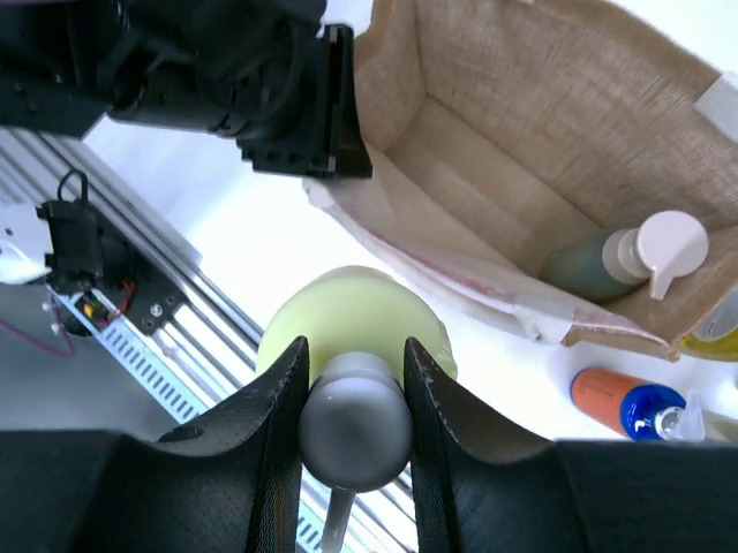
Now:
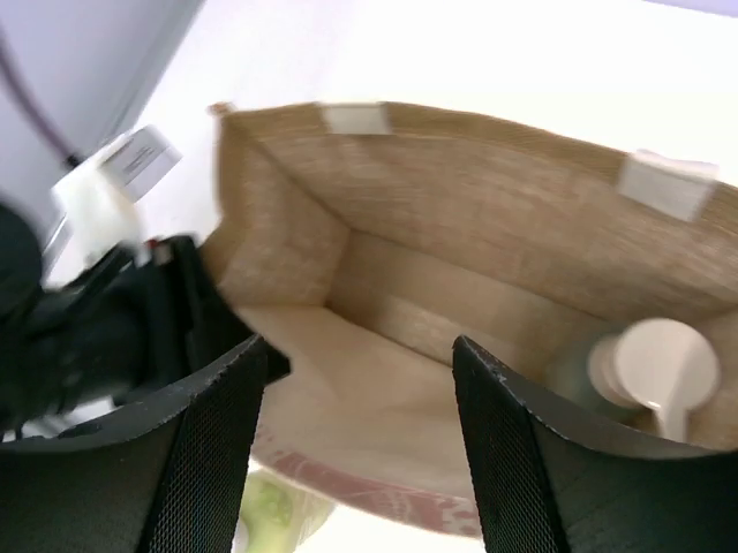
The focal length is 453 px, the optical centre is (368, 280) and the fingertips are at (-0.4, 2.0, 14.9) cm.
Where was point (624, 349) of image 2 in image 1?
[643, 229]
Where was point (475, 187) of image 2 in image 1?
[569, 79]
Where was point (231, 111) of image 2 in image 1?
out of view
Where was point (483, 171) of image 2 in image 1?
[587, 64]
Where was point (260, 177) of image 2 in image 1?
[402, 5]
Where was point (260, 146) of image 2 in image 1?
out of view
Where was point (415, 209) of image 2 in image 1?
[500, 88]
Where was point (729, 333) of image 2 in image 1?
[721, 238]
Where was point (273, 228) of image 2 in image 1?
[393, 56]
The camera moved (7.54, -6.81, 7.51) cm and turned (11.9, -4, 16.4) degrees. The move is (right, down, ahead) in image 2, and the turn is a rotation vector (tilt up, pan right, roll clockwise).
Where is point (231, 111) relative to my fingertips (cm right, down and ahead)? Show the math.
Match in image 1: out of view, so can't triangulate
Depth by eye ≈ 25.9 cm
Right of the camera ≈ -7.9 cm
Down from the camera ≈ -9.8 cm
From the fingertips = (right, down, depth) - fingertips = (-7.9, -9.8, 25.9) - (-0.4, 2.0, 14.9) = (-7.5, -11.8, 11.0) cm
Would the fingertips close on that exact spot? no
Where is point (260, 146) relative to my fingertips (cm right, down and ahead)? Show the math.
Match in image 1: out of view, so can't triangulate
Depth by eye ≈ 28.6 cm
Right of the camera = (x - centre x) · depth / focal length = (260 - 368) · 28.6 / 453 = -6.8 cm
Down from the camera = (y - centre y) · depth / focal length = (146 - 280) · 28.6 / 453 = -8.5 cm
From the fingertips = (right, down, depth) - fingertips = (-6.8, -8.5, 28.6) - (-0.4, 2.0, 14.9) = (-6.4, -10.5, 13.7) cm
Would the fingertips close on that exact spot? no
